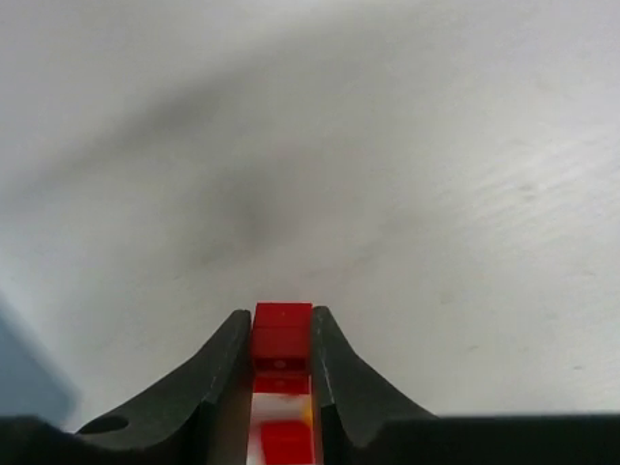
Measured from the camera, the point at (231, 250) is 185 mm away.
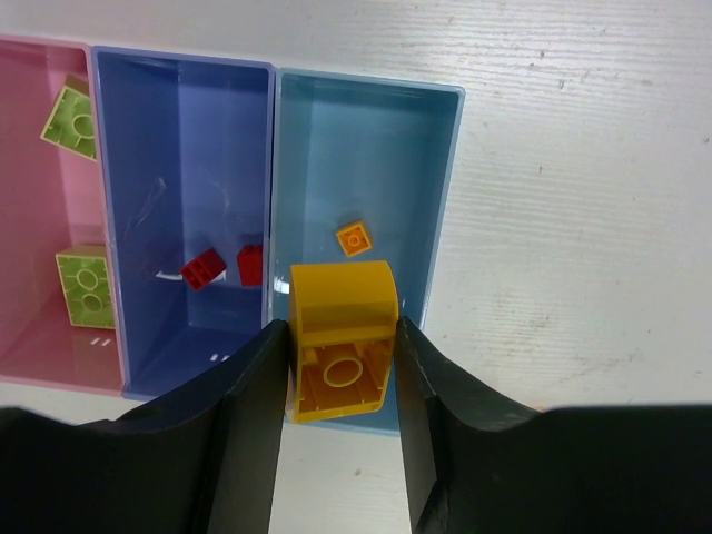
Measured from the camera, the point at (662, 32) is 219 mm away.
